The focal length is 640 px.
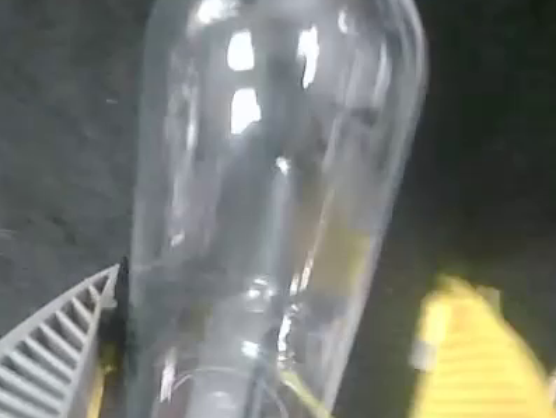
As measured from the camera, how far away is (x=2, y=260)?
15.8 cm

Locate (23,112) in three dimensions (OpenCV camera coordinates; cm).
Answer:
(-5.9, -2.2, 14.1)

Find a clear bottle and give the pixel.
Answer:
[276, 177]

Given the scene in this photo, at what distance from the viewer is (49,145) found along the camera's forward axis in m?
0.143

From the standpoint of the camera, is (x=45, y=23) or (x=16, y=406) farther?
(x=45, y=23)

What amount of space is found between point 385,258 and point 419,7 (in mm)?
52

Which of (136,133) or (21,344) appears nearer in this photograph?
(21,344)

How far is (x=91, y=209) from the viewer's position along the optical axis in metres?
0.148

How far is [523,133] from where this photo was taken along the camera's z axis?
0.417 ft

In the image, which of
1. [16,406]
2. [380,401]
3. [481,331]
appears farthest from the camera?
[380,401]

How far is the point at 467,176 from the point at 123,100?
0.073 metres

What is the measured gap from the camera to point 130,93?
0.135 meters

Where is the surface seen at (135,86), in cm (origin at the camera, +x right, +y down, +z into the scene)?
(-3.1, -2.7, 13.5)

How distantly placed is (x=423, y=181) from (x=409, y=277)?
2.2 cm

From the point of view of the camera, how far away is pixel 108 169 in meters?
0.143

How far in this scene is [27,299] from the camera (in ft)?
0.530

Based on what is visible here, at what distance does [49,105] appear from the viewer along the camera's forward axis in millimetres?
140

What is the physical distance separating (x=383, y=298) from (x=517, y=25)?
6.1cm
